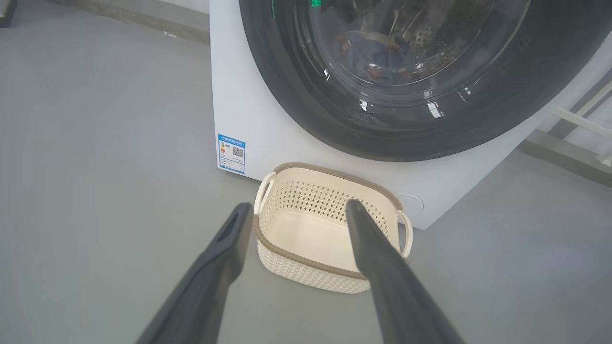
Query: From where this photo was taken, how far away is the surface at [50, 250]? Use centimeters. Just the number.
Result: 36.6
